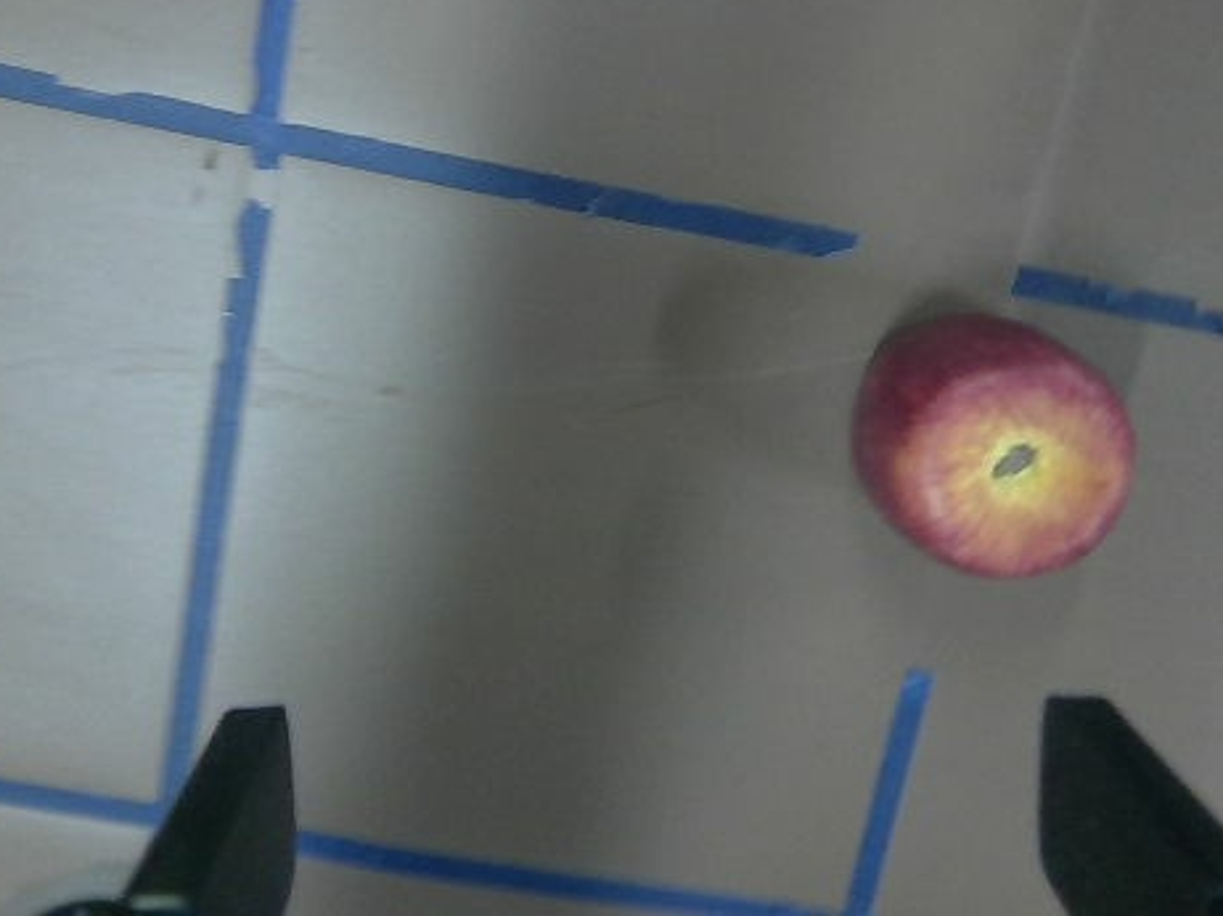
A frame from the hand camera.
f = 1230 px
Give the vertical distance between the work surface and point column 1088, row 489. 63 mm
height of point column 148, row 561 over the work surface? 0 mm
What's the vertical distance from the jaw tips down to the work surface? 231 mm
